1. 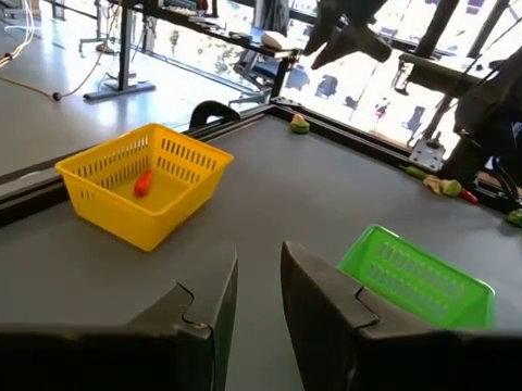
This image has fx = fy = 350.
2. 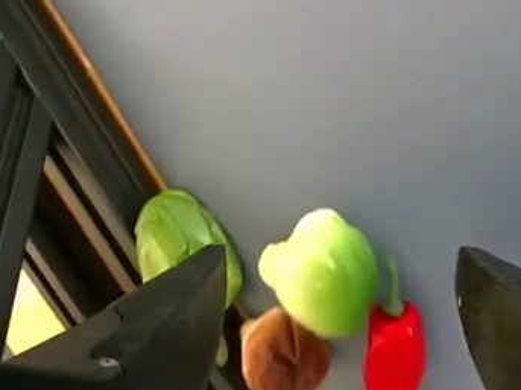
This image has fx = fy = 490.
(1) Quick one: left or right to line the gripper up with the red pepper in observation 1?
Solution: left
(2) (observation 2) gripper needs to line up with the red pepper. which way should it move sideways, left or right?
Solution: right
